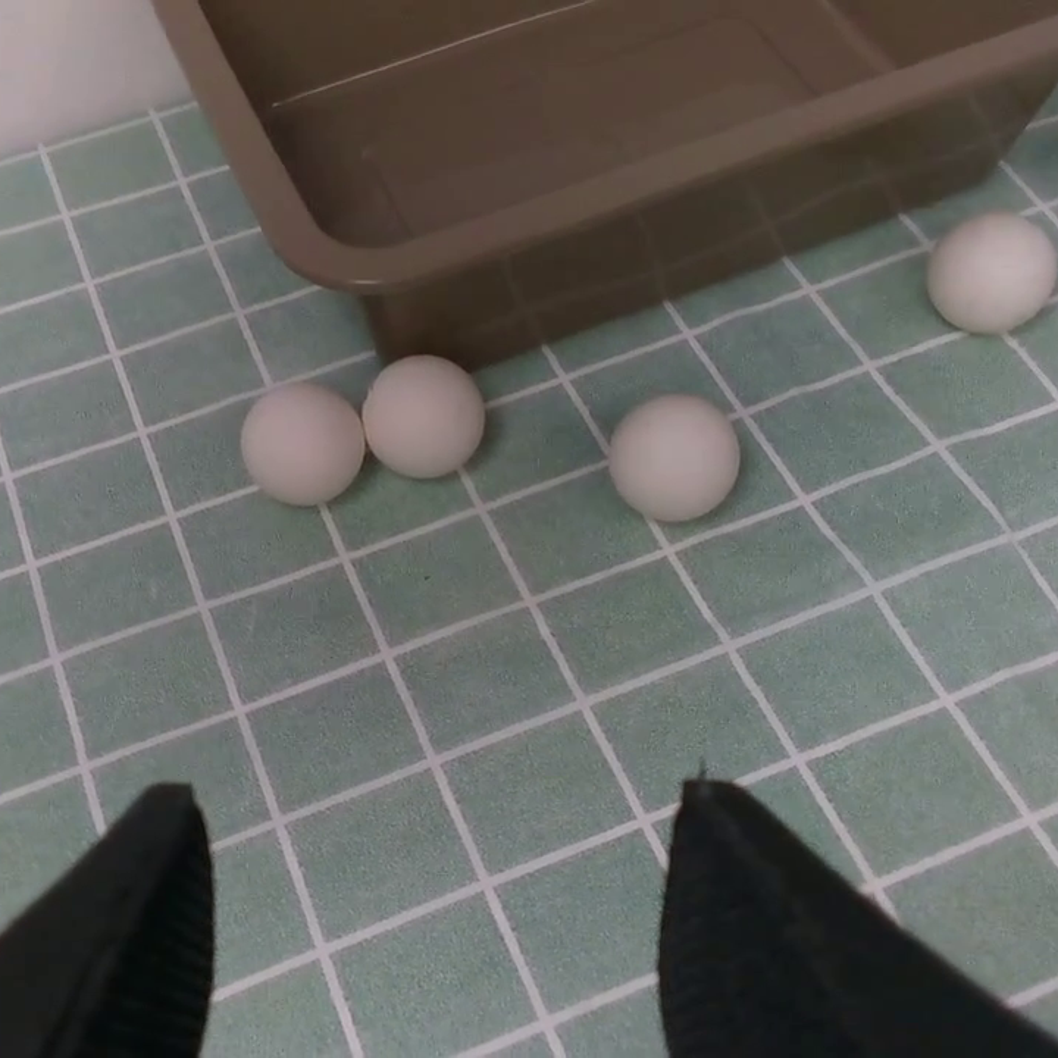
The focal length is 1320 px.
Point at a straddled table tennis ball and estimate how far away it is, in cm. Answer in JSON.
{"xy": [992, 274], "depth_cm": 43.3}
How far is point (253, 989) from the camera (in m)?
0.353
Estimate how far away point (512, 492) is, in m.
0.437
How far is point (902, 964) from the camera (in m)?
0.084
